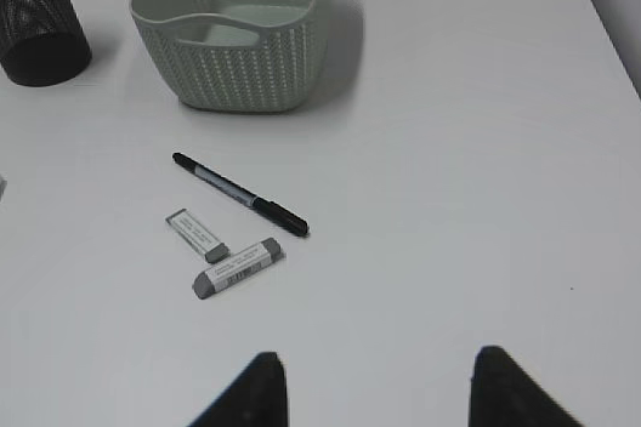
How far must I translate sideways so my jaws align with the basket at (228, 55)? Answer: Left: 11 cm
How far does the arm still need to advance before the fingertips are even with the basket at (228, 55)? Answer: Approx. 40 cm
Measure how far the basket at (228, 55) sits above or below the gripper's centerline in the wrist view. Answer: Up: 3 cm
